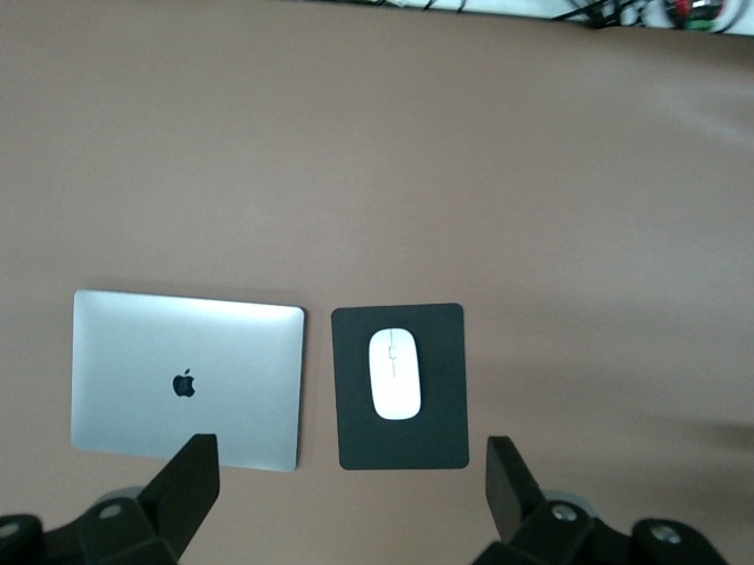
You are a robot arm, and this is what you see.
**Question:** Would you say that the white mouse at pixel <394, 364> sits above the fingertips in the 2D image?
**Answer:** yes

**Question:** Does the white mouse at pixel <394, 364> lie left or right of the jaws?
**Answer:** right

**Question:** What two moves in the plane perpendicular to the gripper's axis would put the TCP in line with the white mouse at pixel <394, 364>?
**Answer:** right 26 mm / down 64 mm

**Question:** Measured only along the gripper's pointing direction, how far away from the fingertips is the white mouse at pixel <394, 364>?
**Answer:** approx. 381 mm

